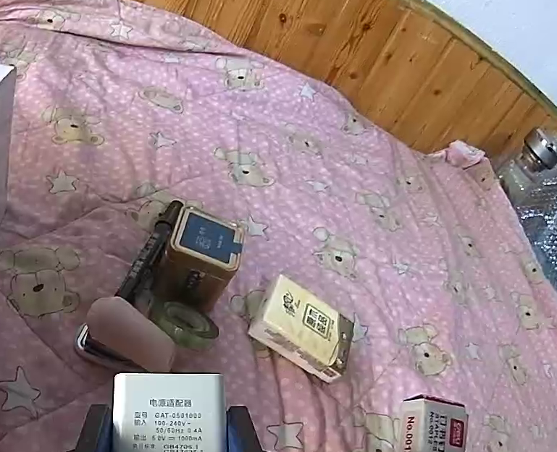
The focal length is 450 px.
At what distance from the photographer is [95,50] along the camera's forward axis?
1.570 ft

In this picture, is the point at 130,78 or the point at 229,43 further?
the point at 229,43

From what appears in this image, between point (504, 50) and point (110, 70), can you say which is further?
point (504, 50)

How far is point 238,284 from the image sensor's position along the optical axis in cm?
34.0

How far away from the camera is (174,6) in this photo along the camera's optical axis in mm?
530

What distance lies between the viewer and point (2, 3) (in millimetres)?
433

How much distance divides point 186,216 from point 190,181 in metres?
0.105

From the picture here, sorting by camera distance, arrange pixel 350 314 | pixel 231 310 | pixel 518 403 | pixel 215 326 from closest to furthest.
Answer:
pixel 215 326 < pixel 231 310 < pixel 350 314 < pixel 518 403

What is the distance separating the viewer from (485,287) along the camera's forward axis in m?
0.548

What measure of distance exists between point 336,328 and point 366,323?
2.73 inches

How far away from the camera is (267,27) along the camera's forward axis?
22.59 inches

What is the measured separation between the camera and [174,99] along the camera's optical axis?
478 mm

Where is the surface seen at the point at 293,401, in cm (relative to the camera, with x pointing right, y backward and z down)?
(1.4, -29.0, 11.9)

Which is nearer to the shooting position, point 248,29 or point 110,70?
point 110,70

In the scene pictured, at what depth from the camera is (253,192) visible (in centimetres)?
43.4

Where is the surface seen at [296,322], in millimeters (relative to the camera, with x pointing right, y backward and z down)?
(14, -307, 66)

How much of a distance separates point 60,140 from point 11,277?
6.28 inches

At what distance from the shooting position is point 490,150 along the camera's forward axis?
2.521 feet

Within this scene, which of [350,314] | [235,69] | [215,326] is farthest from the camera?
[235,69]

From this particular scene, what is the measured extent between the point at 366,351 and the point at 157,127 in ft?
0.971

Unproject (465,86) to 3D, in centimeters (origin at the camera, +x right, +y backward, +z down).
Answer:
(31.8, -67.1, -23.6)

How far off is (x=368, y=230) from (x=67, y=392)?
0.359m

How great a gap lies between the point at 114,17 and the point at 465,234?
0.550 metres
